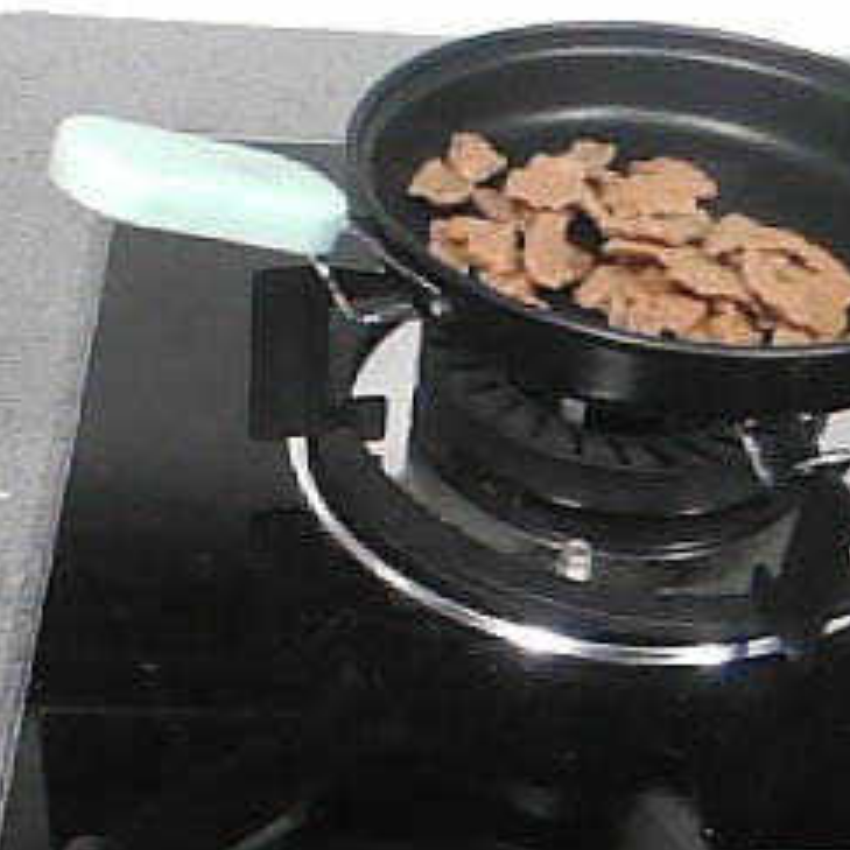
How long is the pale handle located at (155, 180), as best you can tell?
Answer: 6.1cm
Give the depth of the pale handle located at (155, 180) relative to the camera.
Answer: 33.9cm
Depth reading at the black frying pan located at (816, 145)?
Answer: 46.2cm
